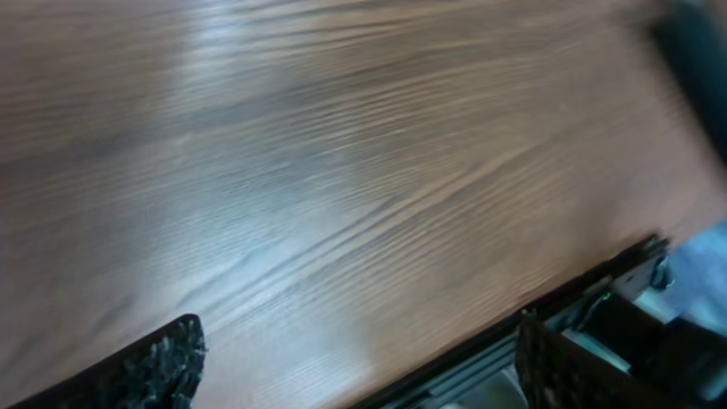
Seen from the camera, of the point at (102, 300) and the point at (586, 336) the further one is the point at (586, 336).
Between the point at (344, 335) and the point at (364, 190), the one lying at greater depth is the point at (344, 335).
Out of the point at (140, 256) and the point at (174, 47), the one further from the camera is the point at (140, 256).
In this image, the depth of the point at (562, 88) is roughly 0.295 meters.
The point at (102, 300) and the point at (174, 47) are 0.144 meters apart.
